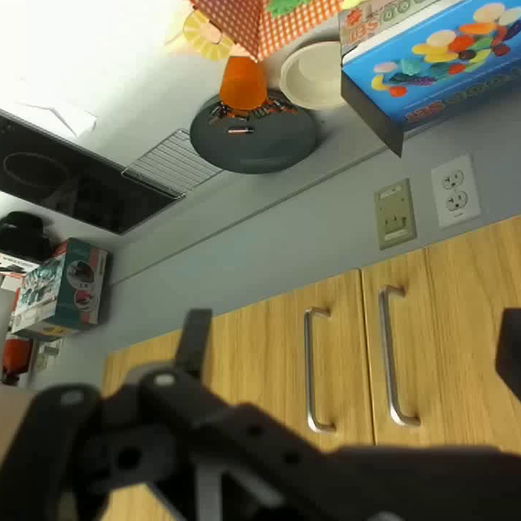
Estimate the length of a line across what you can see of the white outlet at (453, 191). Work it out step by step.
Real span ≈ 6.5 cm
Edge pixels: (434, 195), (476, 187)
Apparent span = √((476 - 434)² + (195 - 187)²) = 43 px
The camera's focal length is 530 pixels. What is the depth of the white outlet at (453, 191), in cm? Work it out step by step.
Distance from the camera = focal length · real span / apparent span = 530 · 6.5 / 43 = 80.1 cm
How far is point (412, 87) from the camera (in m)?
0.732
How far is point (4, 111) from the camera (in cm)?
105.6
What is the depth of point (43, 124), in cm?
109.2
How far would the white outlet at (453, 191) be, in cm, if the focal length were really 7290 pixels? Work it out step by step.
Distance from the camera = focal length · real span / apparent span = 7290 · 6.5 / 43 = 1102.0 cm
